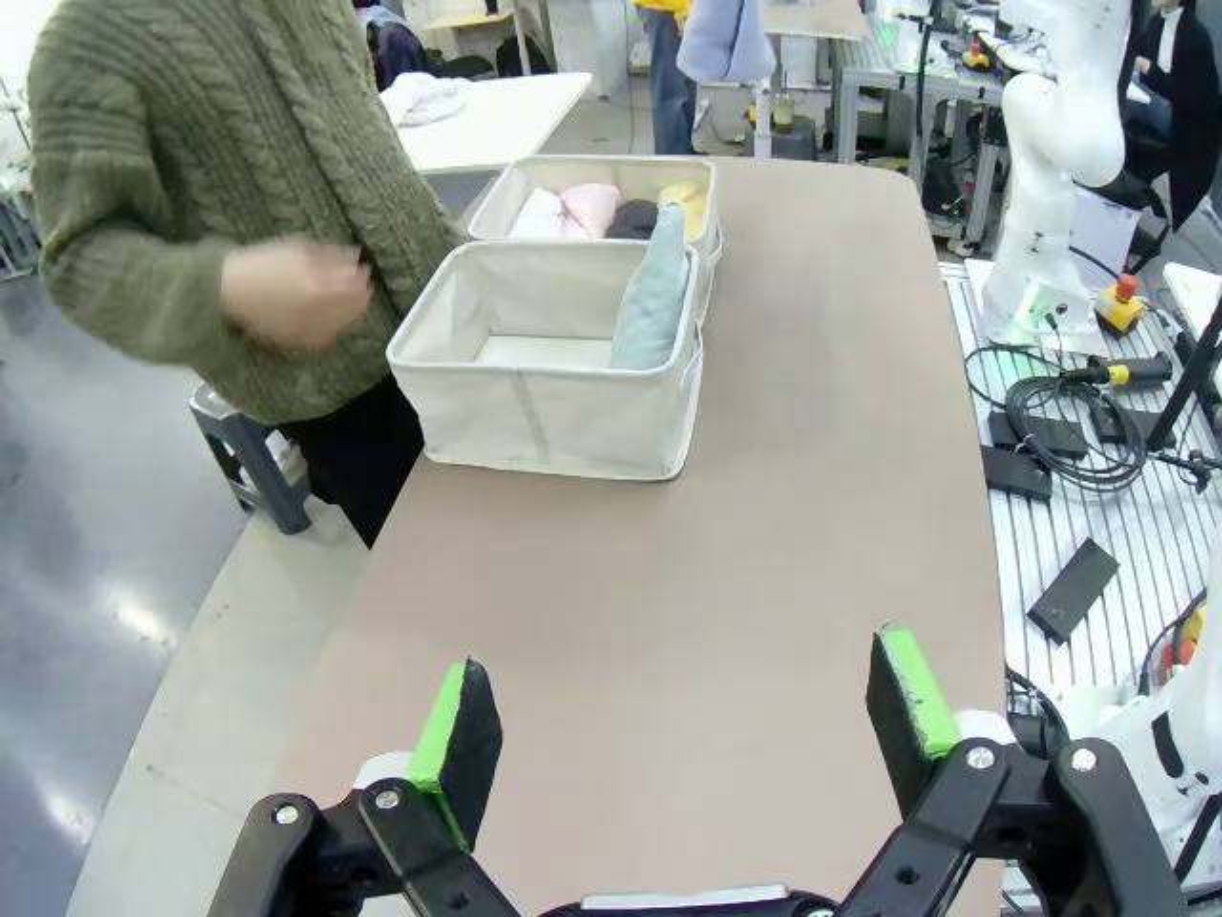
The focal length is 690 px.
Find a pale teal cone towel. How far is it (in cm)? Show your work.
Pixel: (652, 293)
Opposite edges: (629, 281), (685, 295)
Size in the image = √((685 - 629)² + (295 - 281)²) = 58 px
Real size ≈ 5.5 cm
Depth = focal length × real size / size in the image = 690 × 5.5 / 58 = 65.4 cm
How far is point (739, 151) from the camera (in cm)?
315.7
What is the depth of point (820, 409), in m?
0.722
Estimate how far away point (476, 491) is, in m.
0.692
